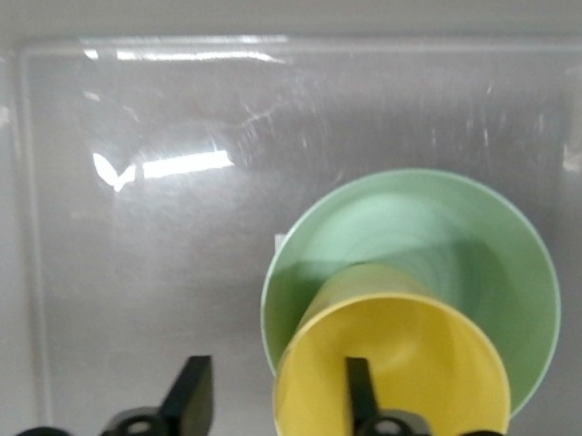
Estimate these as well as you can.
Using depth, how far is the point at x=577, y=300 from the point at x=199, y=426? 19.5 centimeters
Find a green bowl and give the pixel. x=453, y=260
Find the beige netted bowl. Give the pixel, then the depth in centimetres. beige netted bowl not visible
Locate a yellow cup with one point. x=391, y=386
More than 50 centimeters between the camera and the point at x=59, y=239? no
